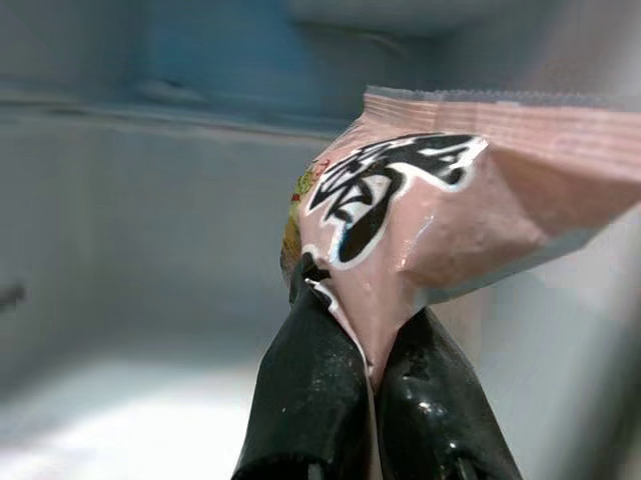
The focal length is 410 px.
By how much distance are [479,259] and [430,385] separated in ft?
0.07

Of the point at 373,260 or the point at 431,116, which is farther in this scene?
the point at 431,116

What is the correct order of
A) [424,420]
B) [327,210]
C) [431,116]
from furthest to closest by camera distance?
[431,116]
[327,210]
[424,420]

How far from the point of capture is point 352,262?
0.213 feet

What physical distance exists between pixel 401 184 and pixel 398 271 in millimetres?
15

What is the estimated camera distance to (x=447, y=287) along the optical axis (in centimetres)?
6.4

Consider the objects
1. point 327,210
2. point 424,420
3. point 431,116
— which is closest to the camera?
point 424,420

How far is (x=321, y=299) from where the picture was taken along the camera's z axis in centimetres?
6.7

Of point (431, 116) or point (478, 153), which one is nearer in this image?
point (478, 153)

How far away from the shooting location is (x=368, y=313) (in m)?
0.06

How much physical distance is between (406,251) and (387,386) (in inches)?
0.79

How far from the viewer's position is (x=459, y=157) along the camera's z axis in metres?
0.06

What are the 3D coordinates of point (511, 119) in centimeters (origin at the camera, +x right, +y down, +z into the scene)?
(3.4, -2.1, 7.1)

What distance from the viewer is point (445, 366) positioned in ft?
0.20

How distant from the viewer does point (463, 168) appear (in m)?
0.06

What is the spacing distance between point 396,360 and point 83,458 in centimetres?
26.2

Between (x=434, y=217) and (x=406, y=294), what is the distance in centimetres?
1.3

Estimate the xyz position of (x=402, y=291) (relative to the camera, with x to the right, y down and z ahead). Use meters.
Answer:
(0.013, 0.008, 0.062)

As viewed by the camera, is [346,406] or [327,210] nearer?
[346,406]

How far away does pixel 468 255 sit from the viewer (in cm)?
6.1

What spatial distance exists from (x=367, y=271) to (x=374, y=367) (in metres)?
0.01

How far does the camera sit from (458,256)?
61 millimetres

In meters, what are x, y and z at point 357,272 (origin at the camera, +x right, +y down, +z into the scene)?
(0.006, 0.006, 0.064)
